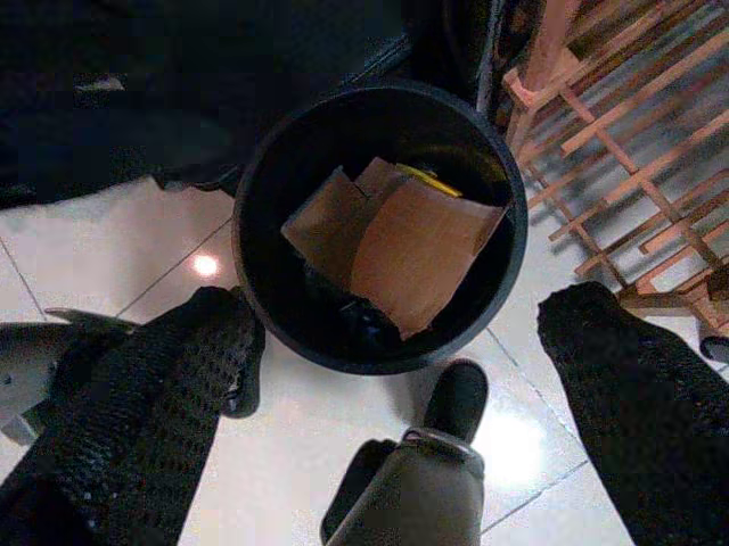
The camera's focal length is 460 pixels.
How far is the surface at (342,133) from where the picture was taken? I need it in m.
It's roughly 0.478 m from the lens.

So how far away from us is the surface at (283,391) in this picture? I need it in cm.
Around 64.0 cm.

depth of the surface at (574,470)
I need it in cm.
The depth is 57.2 cm.

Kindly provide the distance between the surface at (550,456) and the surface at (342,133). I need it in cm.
Looks like 46.9 cm.

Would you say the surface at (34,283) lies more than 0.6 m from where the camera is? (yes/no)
yes

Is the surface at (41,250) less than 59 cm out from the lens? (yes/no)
no

